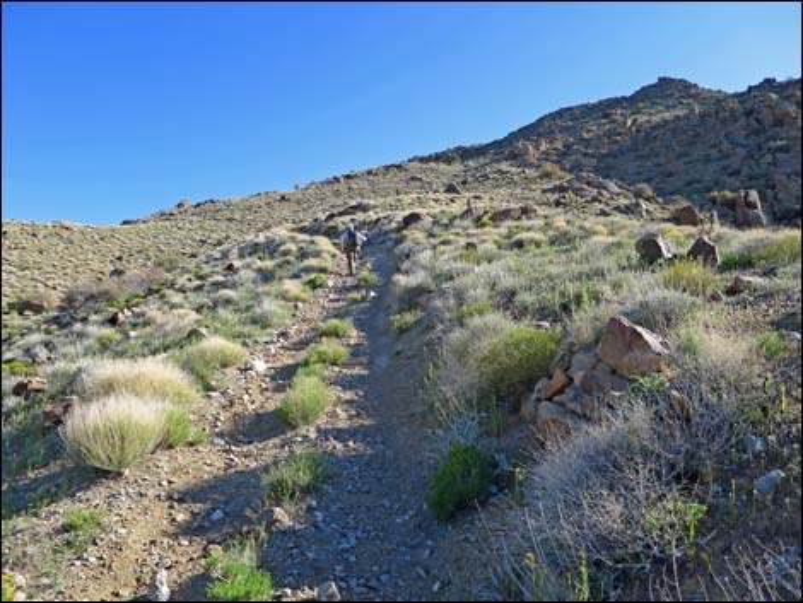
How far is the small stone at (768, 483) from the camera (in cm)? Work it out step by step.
Edge pixels: (758, 492), (781, 470)
Actual span: about 18.9 cm
Span in pixels = sqrt((781 - 758)^2 + (492 - 470)^2) = 32 px
Focal length: about 570 px
Depth = focal length * actual span / span in pixels = 570 * 18.9 / 32 = 336.7 cm
